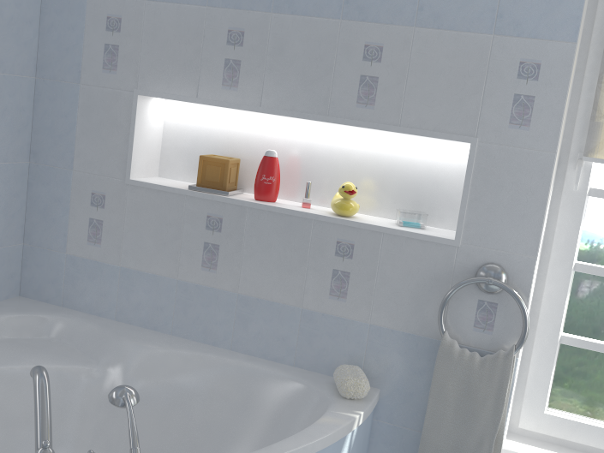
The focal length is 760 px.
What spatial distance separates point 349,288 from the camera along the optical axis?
262cm

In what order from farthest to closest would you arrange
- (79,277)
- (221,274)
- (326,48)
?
(79,277)
(221,274)
(326,48)

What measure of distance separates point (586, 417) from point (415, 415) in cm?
58

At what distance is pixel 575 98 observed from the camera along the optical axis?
248cm

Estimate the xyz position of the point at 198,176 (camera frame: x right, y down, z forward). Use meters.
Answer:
(-0.38, -0.18, 2.82)

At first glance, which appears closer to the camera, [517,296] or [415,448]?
[517,296]

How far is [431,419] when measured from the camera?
2.49 meters

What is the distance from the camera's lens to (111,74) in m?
2.87

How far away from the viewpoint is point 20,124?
2.97 metres

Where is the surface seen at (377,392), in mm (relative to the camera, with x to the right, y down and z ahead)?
(257, 566, 2578)

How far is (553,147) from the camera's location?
2327 mm

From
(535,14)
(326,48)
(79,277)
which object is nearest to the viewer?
(535,14)

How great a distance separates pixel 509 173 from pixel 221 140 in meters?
1.13

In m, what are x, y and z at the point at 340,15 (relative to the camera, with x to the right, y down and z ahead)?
(0.13, -0.70, 2.53)

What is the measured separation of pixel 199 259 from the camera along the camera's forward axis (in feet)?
9.25

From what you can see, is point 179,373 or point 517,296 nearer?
point 517,296

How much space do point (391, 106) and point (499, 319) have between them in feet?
2.56

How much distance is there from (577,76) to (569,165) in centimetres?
29

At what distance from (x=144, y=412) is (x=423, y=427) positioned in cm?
97

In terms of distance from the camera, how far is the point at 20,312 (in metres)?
2.94

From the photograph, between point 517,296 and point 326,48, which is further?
point 326,48

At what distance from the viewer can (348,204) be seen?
263cm

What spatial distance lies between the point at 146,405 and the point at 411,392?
92 cm
